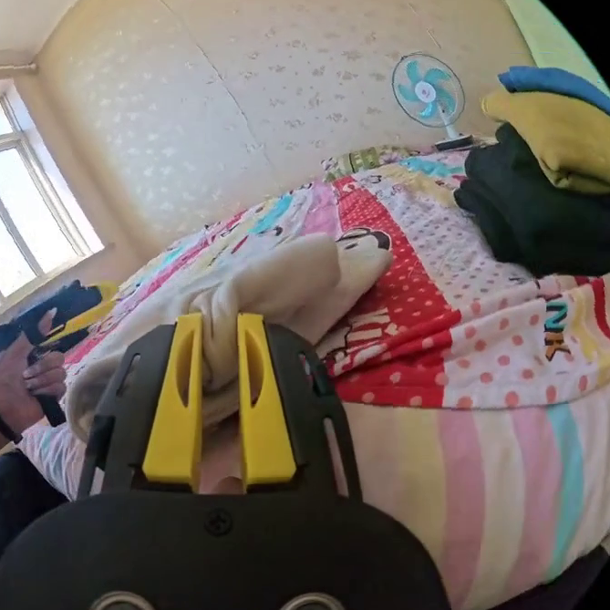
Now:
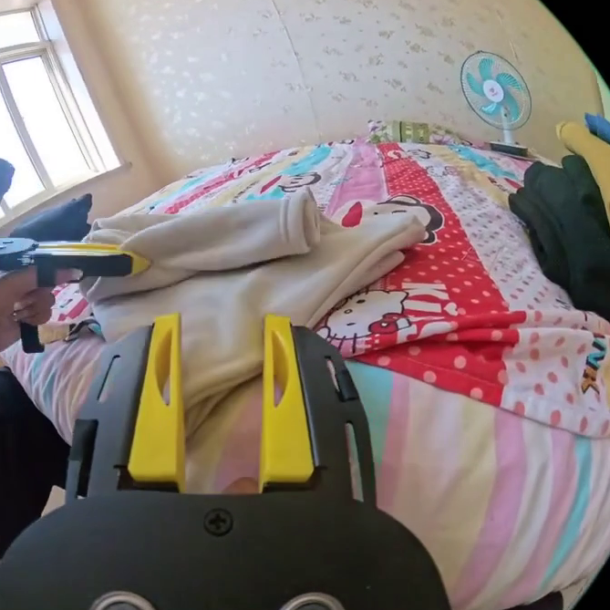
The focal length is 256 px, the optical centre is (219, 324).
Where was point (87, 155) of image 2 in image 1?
[71, 240]
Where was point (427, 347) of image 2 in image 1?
[364, 372]
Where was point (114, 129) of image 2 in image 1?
[93, 214]
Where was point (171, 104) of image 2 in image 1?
[142, 183]
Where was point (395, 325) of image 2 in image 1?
[333, 359]
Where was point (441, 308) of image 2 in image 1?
[382, 331]
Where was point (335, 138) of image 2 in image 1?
[294, 185]
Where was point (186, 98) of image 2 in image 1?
[154, 175]
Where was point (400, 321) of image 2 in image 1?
[338, 355]
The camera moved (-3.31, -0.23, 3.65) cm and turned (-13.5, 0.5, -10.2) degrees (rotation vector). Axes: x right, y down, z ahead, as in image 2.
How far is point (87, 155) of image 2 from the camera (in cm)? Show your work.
In image 1: (71, 240)
Lens distortion: too large to triangulate
Depth by eye ≈ 156.2 cm
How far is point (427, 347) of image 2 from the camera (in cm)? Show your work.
In image 1: (364, 372)
Lens distortion: too large to triangulate
Depth by eye ≈ 12.4 cm
